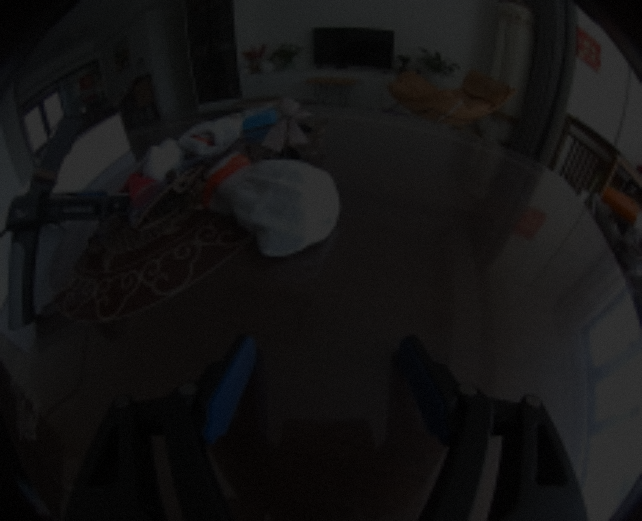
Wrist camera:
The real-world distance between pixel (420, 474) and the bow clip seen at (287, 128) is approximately 304 millimetres.
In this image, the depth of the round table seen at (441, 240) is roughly 187 millimetres.
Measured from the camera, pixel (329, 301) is 154 millimetres away.
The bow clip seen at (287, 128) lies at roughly 222 millimetres from the camera.
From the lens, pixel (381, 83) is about 1973 millimetres away.
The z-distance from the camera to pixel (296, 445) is 103 millimetres.
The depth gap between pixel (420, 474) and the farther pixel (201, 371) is 34 millimetres.
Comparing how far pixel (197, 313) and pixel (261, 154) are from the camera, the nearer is pixel (197, 313).
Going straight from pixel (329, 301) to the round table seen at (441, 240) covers 109 millimetres.
